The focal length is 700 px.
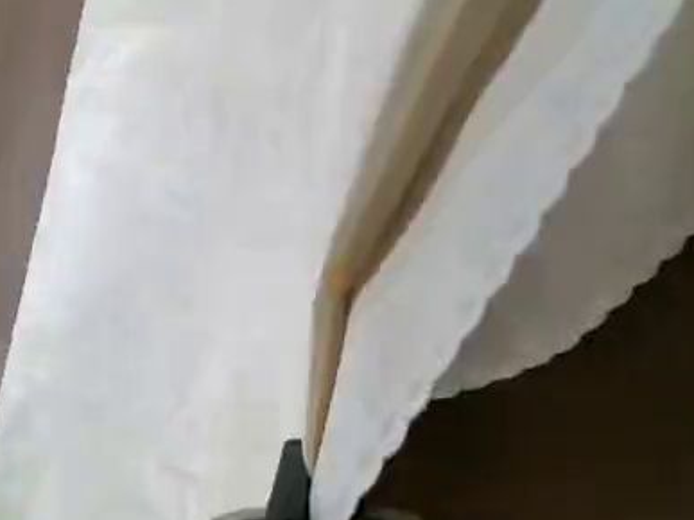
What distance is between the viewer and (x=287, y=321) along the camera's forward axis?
25.3 centimetres

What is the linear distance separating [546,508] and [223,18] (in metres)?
0.239

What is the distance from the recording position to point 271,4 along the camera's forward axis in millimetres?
281

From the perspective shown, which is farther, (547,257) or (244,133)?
(244,133)

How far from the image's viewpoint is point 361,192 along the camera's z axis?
0.150 m

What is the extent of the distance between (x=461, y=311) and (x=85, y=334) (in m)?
0.268

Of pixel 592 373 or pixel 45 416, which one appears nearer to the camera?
pixel 592 373

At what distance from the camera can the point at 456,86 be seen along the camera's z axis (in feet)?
0.471

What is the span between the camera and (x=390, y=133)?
5.67 inches

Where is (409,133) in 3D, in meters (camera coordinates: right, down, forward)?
(0.013, -0.026, 0.143)

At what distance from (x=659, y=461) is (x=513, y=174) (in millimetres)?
67

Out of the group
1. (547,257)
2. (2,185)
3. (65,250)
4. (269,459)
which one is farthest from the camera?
(2,185)

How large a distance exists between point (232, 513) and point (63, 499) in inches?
10.97

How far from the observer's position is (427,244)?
0.146m

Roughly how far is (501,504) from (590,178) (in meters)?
0.083

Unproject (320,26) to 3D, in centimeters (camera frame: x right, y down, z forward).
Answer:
(-1.0, -8.8, 25.8)

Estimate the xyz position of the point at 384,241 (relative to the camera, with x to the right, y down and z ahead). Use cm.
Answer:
(0.8, -0.4, 15.3)

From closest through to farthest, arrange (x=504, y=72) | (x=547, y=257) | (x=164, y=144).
(x=504, y=72) < (x=547, y=257) < (x=164, y=144)

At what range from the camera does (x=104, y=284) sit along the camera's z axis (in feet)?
1.140

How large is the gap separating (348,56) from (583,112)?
0.119 m

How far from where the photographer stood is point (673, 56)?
0.148 meters

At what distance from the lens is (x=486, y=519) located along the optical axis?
0.180 meters

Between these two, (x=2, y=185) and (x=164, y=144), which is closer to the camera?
(x=164, y=144)
